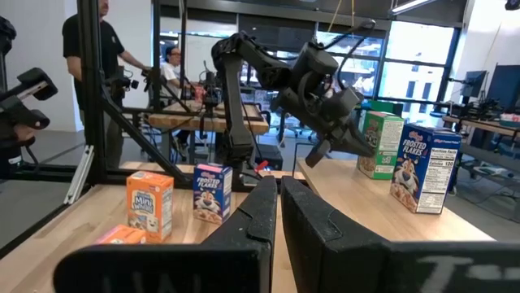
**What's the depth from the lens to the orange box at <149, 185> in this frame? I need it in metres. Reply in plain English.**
Measured from the camera, the orange box at <149, 185> is 0.471 m away.

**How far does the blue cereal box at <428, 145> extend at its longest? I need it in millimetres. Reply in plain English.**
The span of the blue cereal box at <428, 145> along its longest direction is 122 mm.

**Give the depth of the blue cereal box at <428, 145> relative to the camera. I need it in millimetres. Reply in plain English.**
The camera sees the blue cereal box at <428, 145> at a depth of 360 mm.

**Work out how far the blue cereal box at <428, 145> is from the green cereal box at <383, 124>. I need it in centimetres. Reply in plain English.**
The distance of the blue cereal box at <428, 145> from the green cereal box at <383, 124> is about 12.2 cm.

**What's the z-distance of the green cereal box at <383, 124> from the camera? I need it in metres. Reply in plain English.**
In camera coordinates, the green cereal box at <383, 124> has a depth of 0.477 m.

